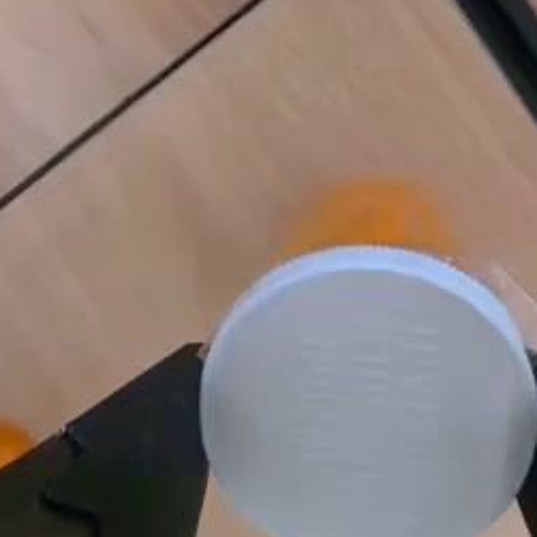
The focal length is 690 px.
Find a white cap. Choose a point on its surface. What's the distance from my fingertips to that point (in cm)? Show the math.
Where the fingertips would meet: pixel (364, 369), depth ~ 10.9 cm
White cap: pixel (364, 428), depth ~ 9.2 cm
Forward = object depth - fingertip depth = 9.2 - 10.9 = -1.7 cm
Right of the fingertips ~ -0.2 cm
Down from the fingertips ~ 0.5 cm
Straight-line distance = sqrt(forward**2 + right**2 + down**2) = sqrt((-1.7)**2 + (-0.2)**2 + 0.5**2) = 1.8 cm
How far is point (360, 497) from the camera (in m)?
0.09
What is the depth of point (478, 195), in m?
0.16
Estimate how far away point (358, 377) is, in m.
0.09
